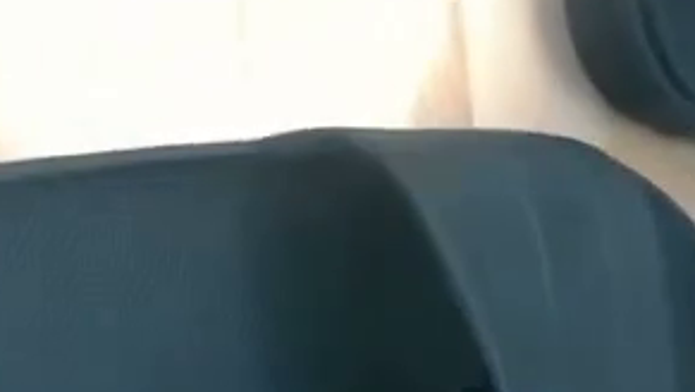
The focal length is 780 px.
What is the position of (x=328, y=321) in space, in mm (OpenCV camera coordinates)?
(-3, 22, 134)

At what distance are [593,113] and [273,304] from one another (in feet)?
0.384

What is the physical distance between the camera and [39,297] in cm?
12.8

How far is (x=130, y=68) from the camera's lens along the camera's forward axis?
161mm

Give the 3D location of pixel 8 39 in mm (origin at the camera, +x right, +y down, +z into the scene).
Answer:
(-62, -28, 153)

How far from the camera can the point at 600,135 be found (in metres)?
0.210

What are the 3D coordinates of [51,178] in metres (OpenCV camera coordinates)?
(-0.048, -0.003, 0.134)

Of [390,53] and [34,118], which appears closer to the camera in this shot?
[34,118]

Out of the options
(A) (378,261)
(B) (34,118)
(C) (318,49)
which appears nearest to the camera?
(A) (378,261)

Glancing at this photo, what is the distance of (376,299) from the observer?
5.12 inches

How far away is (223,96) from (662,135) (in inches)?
5.00

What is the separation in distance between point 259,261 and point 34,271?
3.6 centimetres

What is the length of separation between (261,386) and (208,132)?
5.7cm

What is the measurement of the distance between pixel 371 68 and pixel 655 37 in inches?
2.72

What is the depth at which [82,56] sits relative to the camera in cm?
15.8

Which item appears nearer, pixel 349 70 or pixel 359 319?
pixel 359 319

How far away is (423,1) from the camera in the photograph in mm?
192

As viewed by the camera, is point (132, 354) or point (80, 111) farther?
point (80, 111)

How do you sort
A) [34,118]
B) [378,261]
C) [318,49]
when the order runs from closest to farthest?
1. [378,261]
2. [34,118]
3. [318,49]

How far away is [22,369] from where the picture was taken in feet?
0.412

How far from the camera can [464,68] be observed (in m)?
0.195

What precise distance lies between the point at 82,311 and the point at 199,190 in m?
0.028

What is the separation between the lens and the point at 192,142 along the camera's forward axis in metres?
0.164
